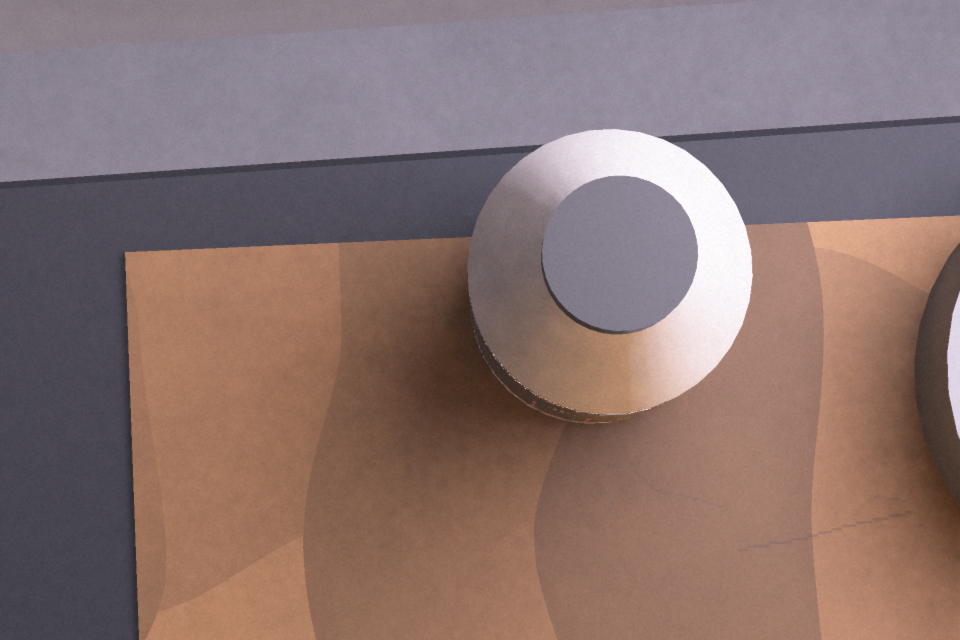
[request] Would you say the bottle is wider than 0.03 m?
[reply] yes
